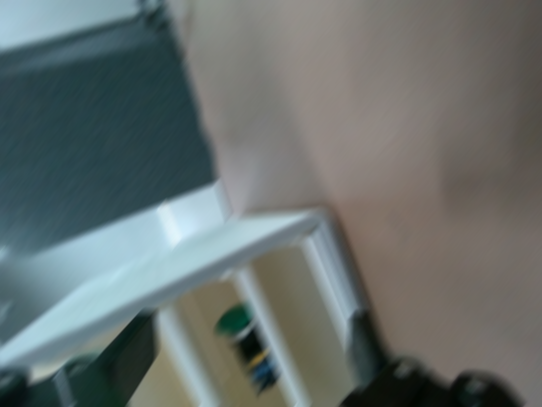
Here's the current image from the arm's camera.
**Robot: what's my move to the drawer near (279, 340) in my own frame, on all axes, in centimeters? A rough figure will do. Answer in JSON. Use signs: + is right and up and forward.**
{"right_cm": 2, "up_cm": -5, "forward_cm": 10}

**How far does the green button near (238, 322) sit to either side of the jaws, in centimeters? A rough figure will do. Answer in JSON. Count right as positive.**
{"right_cm": -2}

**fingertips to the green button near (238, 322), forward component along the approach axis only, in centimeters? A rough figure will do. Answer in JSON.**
{"answer_cm": 13}

